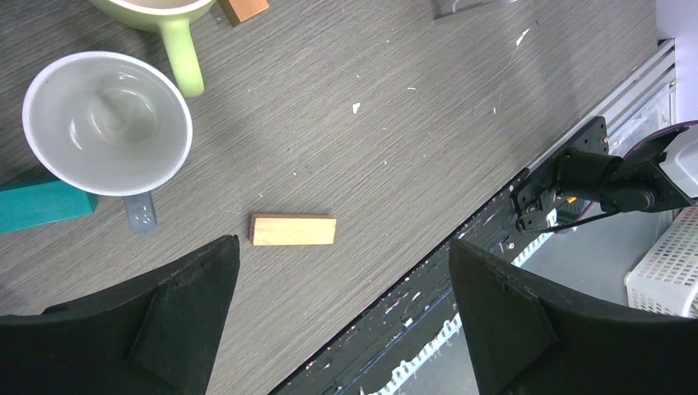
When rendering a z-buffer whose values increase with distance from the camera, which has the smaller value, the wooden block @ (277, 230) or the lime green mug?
the lime green mug
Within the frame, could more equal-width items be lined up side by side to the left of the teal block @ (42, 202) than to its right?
no
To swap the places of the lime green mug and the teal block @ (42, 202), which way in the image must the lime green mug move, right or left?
left
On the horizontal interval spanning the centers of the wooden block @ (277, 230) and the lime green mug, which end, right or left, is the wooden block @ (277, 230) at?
right
